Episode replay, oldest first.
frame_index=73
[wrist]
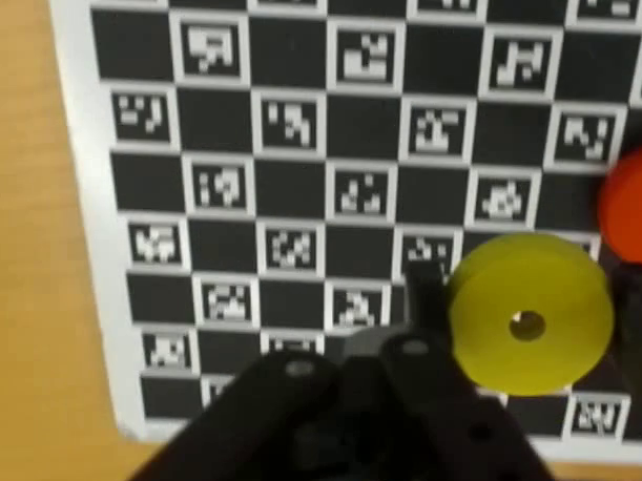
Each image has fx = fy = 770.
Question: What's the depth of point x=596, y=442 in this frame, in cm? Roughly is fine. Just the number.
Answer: 26

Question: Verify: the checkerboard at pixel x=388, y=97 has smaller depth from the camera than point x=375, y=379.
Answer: no

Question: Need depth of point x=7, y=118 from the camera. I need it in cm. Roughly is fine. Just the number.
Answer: 23

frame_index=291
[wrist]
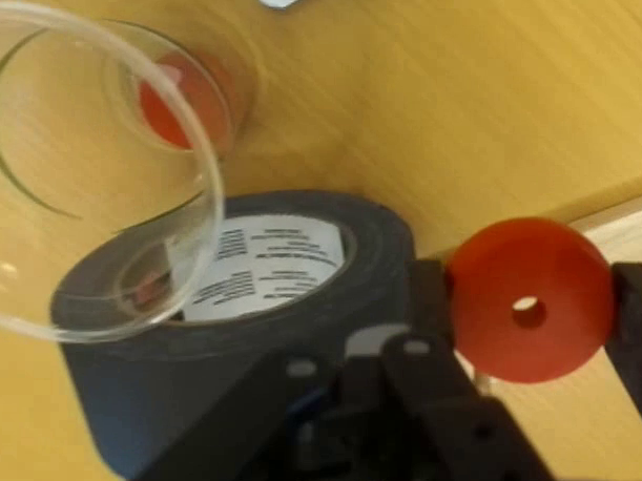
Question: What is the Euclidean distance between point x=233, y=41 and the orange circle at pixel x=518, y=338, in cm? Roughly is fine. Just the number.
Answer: 18

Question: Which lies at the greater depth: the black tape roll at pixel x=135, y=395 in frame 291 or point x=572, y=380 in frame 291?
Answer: point x=572, y=380 in frame 291

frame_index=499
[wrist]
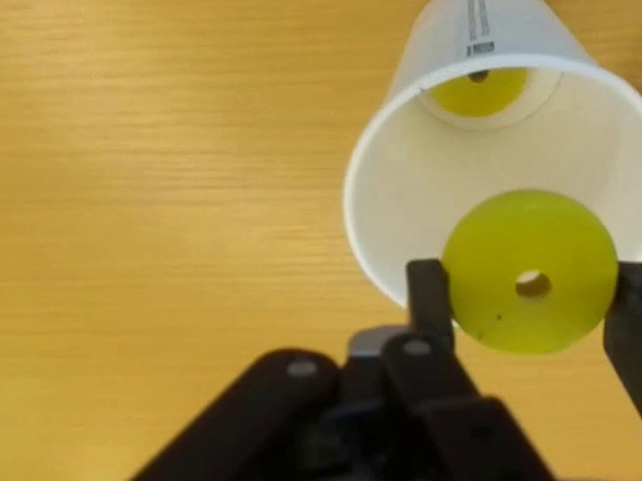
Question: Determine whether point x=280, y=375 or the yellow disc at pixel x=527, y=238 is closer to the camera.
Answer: point x=280, y=375

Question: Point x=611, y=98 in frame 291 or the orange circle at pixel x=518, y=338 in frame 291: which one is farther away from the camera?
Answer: point x=611, y=98 in frame 291

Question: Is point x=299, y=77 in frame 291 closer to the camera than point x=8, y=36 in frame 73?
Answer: no

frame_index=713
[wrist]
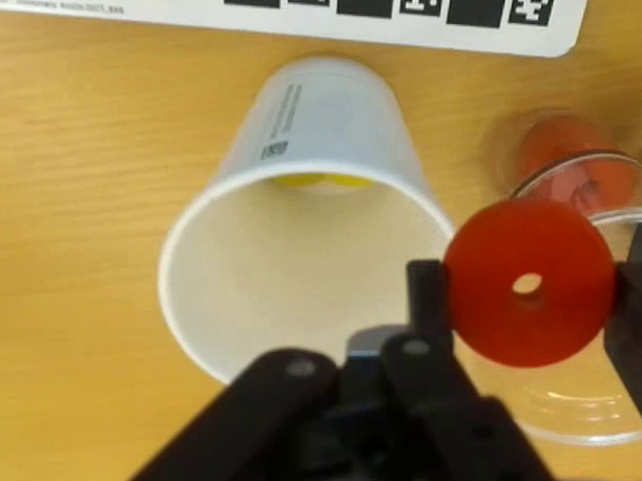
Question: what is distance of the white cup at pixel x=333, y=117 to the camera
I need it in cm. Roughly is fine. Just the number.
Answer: 23

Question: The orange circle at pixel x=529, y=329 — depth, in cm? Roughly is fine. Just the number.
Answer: 16

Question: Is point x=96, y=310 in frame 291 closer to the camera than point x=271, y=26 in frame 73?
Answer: no

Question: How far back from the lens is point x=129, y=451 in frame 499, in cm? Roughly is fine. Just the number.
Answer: 46

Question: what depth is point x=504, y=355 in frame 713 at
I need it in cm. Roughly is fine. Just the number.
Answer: 16

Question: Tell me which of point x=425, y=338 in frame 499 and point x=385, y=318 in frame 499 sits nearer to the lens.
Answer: point x=425, y=338 in frame 499

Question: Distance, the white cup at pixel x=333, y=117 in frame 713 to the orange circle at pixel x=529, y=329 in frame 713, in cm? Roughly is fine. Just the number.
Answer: 10

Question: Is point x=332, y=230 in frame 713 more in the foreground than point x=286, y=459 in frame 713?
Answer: no

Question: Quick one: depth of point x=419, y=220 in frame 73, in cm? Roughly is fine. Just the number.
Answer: 22

